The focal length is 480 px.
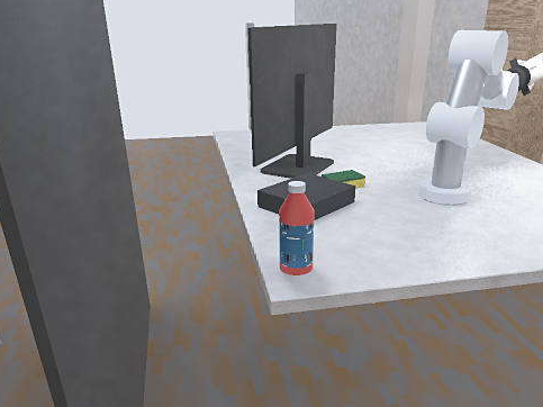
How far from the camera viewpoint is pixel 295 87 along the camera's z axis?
1.404m

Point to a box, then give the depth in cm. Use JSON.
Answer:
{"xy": [317, 192], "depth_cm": 116.4}

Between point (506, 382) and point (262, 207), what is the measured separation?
48.67 inches

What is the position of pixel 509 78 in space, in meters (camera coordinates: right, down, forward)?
(0.667, -0.348, 1.353)

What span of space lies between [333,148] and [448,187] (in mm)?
589

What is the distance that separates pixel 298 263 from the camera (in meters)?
0.868

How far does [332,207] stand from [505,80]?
64.5cm

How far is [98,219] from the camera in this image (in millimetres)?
1235

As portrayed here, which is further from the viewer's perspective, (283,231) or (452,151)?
(452,151)

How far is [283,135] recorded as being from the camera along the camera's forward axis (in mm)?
1390

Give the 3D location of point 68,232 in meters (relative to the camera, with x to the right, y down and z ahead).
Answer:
(-0.386, 0.056, 0.925)

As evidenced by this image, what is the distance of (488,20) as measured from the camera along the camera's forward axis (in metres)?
2.289

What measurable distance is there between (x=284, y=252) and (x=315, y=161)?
0.723 meters

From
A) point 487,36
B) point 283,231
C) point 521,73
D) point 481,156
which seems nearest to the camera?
point 283,231

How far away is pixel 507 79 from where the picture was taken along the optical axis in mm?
1354

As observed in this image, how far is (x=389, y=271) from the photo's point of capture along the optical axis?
2.901 feet

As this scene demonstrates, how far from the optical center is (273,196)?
1152 millimetres

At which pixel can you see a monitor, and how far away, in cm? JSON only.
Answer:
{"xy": [290, 95], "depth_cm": 138.7}

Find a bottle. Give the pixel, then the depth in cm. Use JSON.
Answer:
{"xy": [296, 232], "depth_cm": 84.5}

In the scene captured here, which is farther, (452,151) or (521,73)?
(521,73)

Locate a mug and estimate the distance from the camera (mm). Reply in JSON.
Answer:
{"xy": [540, 66], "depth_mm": 1508}
